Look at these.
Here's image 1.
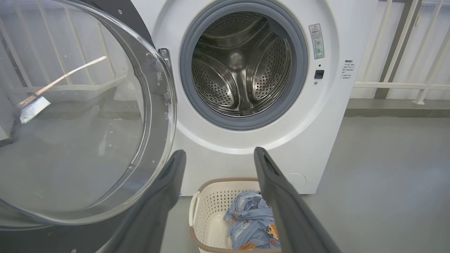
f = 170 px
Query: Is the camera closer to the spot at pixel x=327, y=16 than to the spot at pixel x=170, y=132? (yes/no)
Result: No
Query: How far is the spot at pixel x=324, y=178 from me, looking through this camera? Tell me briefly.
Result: It's about 73.5 cm away.
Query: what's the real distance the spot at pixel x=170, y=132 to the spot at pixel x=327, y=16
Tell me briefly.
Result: Best guess: 43.1 cm.
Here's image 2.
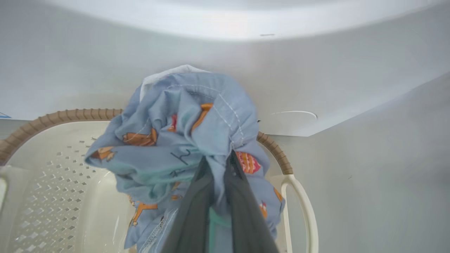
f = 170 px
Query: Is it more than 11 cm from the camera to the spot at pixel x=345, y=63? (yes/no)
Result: Yes
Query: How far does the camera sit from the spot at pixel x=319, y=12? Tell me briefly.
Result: About 11.3 cm from the camera.
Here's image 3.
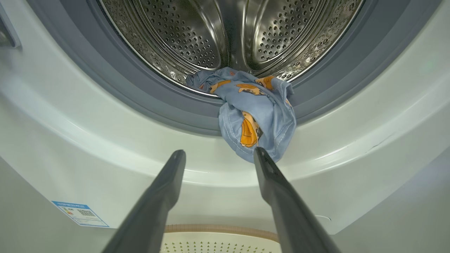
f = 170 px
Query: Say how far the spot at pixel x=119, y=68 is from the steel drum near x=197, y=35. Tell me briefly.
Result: Looks like 34.1 cm.
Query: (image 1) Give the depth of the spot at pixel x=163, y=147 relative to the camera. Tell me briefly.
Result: It's about 32.4 cm away.
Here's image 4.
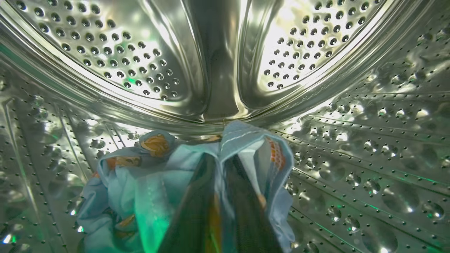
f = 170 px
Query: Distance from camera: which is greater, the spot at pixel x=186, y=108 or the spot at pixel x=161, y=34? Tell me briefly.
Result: I'd go with the spot at pixel x=186, y=108.
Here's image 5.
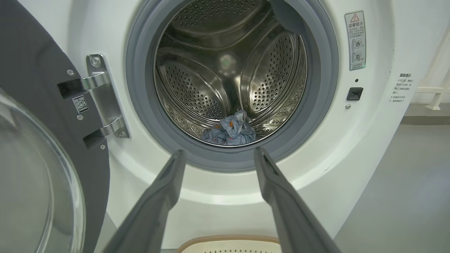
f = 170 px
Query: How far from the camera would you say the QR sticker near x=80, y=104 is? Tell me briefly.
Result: Estimated at 21.6 cm.
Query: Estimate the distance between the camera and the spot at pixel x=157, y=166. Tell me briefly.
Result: Somewhere near 34.4 cm.
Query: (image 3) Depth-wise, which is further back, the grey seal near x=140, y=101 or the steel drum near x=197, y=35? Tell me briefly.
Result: It's the steel drum.
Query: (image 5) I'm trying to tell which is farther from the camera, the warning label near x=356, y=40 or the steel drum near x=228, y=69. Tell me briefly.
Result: That would be the steel drum.
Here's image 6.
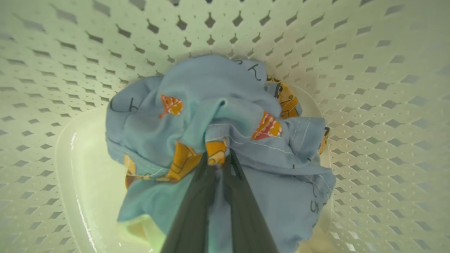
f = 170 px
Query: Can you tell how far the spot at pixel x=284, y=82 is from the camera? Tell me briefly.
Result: Around 13.5 cm.
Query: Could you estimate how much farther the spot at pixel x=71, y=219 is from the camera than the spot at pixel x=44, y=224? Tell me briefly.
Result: That's about 2.1 cm.
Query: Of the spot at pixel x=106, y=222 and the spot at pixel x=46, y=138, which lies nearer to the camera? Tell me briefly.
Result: The spot at pixel x=46, y=138.
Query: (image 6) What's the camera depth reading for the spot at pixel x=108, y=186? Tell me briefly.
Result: Approximately 15.9 cm.
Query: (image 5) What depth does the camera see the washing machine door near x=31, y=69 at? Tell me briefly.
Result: I'd say 15.8 cm.
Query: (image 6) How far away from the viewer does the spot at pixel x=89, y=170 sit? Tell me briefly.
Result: 15.7 cm or so.
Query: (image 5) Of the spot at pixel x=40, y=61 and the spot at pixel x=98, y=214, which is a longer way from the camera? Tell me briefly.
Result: the spot at pixel x=98, y=214
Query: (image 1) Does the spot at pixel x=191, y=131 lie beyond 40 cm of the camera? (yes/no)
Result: Yes
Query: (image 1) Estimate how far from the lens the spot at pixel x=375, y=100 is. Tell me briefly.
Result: 142.5 cm, roughly.
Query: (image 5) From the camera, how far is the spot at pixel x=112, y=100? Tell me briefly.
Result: That's 26.9 cm.
